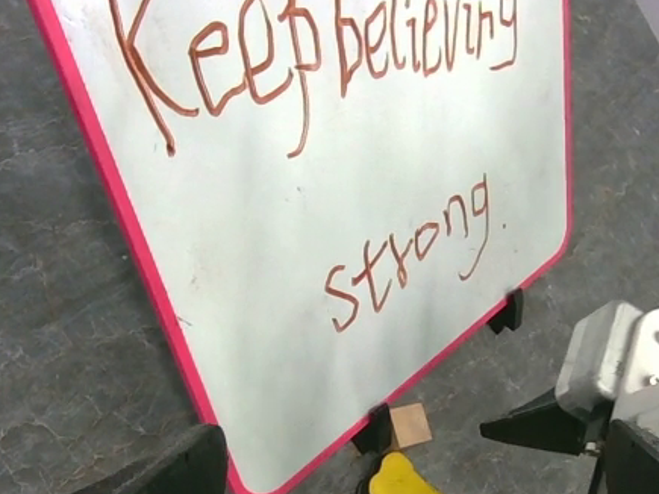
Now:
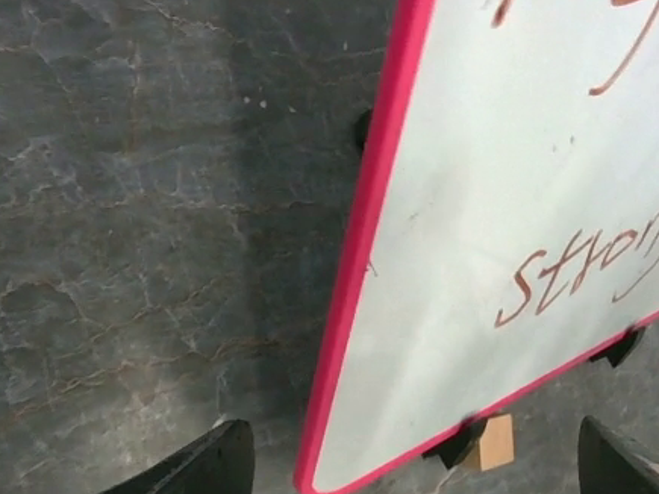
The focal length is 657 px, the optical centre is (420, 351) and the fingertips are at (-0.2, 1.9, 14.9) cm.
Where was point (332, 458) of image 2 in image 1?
[252, 465]
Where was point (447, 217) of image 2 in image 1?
[223, 272]
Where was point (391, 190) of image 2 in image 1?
[162, 271]
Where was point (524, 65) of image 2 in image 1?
[214, 165]
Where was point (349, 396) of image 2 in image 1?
[232, 417]
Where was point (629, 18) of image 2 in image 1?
[284, 104]
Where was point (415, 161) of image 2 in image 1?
[169, 248]
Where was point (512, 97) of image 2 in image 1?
[220, 185]
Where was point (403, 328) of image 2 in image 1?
[243, 355]
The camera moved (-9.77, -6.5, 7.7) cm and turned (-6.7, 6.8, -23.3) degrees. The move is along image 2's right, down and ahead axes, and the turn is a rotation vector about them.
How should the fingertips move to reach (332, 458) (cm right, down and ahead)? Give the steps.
Same point in image 1: (252, 465)
Lens distortion: small
Without the rotation = (252, 465) rotated by (6.7, -6.8, 23.3) degrees = (152, 298)
Disparity in x = 152 - 332 = -180 px
Pixels from centre = 152 - 420 = -268 px
Depth = (focal length · move right - pixels from centre · move ahead) / disparity = (657 · (-9.77) - (-268) · 7.7) / (-180) = (-6418.89 - (-2063.6)) / (-180) = -4355.29 / (-180) = 24.2 cm
Right of the camera = (x - centre x) · depth / focal length = (332 - 420) · 24.2 / 657 = -3.2 cm
Down from the camera = (y - centre y) · depth / focal length = (458 - 351) · 24.2 / 657 = 3.9 cm
From the fingertips = (right, down, depth) - fingertips = (-3.2, 3.9, 24.2) - (-0.2, 1.9, 14.9) = (-3.0, 2.0, 9.3) cm
Would the fingertips close on that exact spot? no
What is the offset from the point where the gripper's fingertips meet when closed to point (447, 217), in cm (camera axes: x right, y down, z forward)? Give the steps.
Same point in image 1: (223, 272)
Lens distortion: small
Without the rotation = (223, 272) rotated by (6.7, -6.8, 23.3) degrees = (197, 96)
Disparity in x = 197 - 447 = -250 px
Pixels from centre = 197 - 420 = -223 px
Depth = (focal length · move right - pixels from centre · move ahead) / disparity = (657 · (-9.77) - (-223) · 7.7) / (-250) = (-6418.89 - (-1717.1)) / (-250) = -4701.79 / (-250) = 18.8 cm
Right of the camera = (x - centre x) · depth / focal length = (447 - 420) · 18.8 / 657 = 0.8 cm
Down from the camera = (y - centre y) · depth / focal length = (217 - 351) · 18.8 / 657 = -3.8 cm
From the fingertips = (right, down, depth) - fingertips = (0.8, -3.8, 18.8) - (-0.2, 1.9, 14.9) = (1.0, -5.7, 3.9) cm
Would the fingertips close on that exact spot? no
